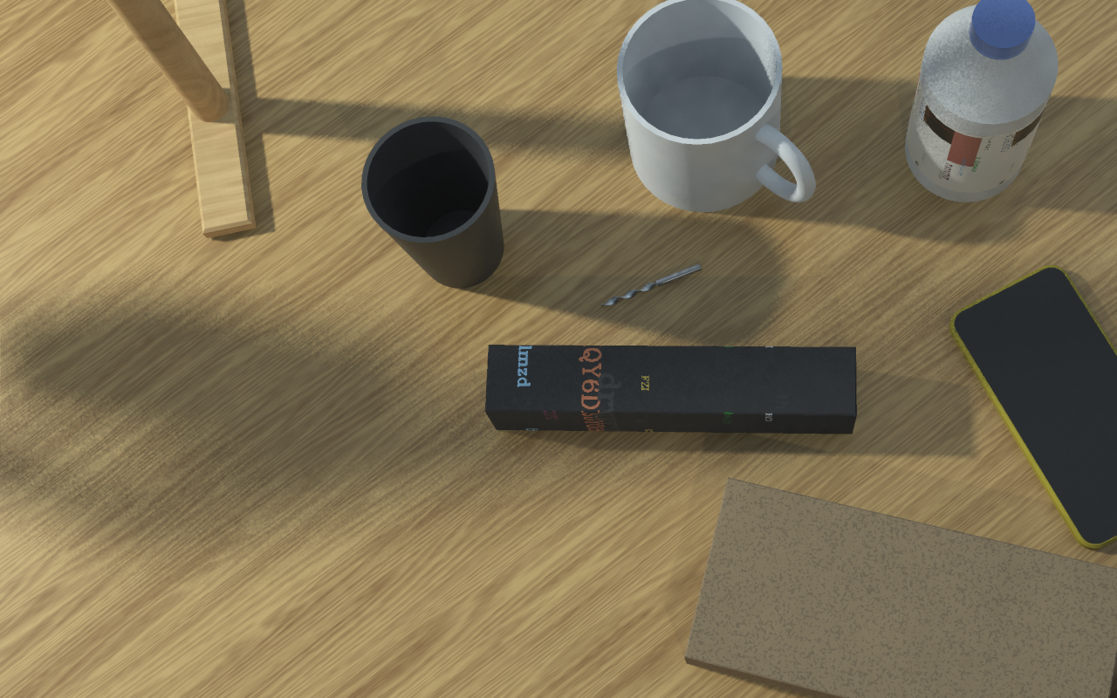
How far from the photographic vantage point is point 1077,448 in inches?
35.68

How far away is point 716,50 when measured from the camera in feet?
3.151

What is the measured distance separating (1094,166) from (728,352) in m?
0.243

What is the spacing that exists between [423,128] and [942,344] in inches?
12.17

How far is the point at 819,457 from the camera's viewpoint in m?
0.929

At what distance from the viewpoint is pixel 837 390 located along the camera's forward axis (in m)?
0.893

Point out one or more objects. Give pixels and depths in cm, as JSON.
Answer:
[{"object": "bottle", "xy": [979, 99], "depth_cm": 84.8}, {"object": "phone", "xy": [1051, 391], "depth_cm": 91.6}]

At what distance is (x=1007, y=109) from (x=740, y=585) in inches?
10.91

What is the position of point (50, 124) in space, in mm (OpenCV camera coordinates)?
(-311, -138, 1038)

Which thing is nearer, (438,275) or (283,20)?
(438,275)

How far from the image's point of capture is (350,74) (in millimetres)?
1025

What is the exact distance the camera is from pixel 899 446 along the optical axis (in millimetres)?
926

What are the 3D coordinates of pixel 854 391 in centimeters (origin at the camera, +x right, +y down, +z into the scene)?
(15.6, 2.2, 89.2)

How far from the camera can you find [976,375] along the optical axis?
92.8cm

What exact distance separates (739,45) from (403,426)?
0.285 meters

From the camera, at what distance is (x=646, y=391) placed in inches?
35.59

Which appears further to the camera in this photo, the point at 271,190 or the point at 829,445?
the point at 271,190

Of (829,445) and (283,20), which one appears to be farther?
(283,20)
